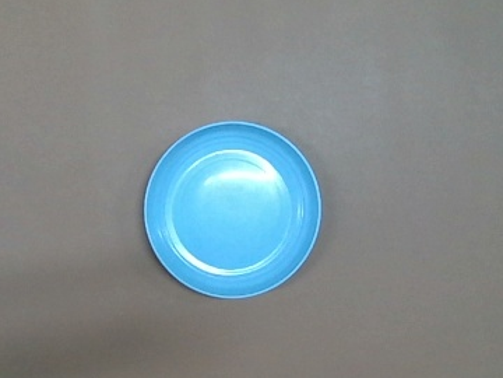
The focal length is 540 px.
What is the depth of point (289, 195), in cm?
61.5
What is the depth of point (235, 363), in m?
0.645
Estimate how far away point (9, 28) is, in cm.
61.4
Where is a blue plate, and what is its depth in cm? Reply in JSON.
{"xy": [232, 202], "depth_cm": 62.1}
